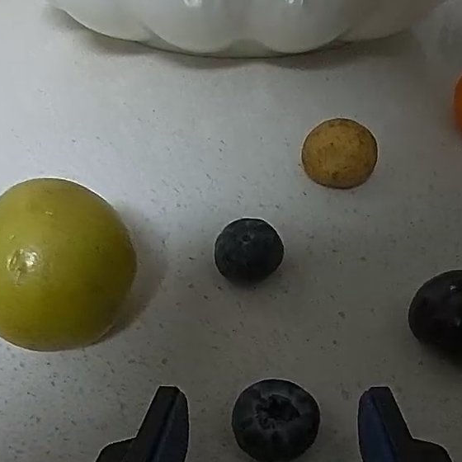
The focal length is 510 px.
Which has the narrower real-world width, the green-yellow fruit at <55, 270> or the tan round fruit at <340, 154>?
the tan round fruit
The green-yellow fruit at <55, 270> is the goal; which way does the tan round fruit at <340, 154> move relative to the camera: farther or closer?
closer
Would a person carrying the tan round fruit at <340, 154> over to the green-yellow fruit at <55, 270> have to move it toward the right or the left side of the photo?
left
